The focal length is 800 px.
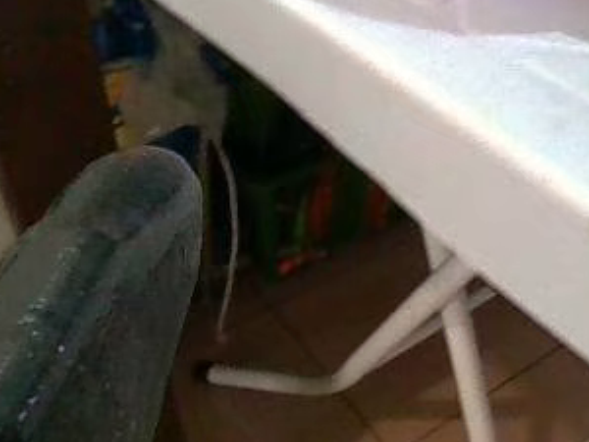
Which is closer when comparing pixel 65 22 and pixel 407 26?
pixel 407 26

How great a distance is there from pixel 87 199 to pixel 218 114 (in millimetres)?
805

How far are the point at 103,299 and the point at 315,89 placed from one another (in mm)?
189

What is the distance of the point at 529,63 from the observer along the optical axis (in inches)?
8.18

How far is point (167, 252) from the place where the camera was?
0.089 meters

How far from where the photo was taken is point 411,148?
0.218 metres

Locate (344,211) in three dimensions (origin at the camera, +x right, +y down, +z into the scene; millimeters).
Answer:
(70, -14, 1085)

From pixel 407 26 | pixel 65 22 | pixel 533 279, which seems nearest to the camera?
pixel 533 279

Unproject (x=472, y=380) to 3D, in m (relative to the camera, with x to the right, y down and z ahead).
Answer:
(0.155, 0.138, 0.686)

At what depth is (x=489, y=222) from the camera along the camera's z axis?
19.8 centimetres

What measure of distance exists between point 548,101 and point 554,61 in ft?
0.069

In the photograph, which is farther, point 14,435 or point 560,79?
point 560,79

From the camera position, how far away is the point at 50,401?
63 mm

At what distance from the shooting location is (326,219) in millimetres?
1079

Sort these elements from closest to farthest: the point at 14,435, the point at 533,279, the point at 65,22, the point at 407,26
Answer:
the point at 14,435
the point at 533,279
the point at 407,26
the point at 65,22

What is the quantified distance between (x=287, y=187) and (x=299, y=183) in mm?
16

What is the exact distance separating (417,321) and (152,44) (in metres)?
0.391

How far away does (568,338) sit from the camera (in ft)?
0.612

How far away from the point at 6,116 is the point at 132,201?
1.180 ft

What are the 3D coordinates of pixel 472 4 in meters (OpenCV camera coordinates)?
(0.055, -0.067, 0.236)

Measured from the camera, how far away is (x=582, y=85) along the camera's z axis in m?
0.197

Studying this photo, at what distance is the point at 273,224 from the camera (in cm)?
102.3
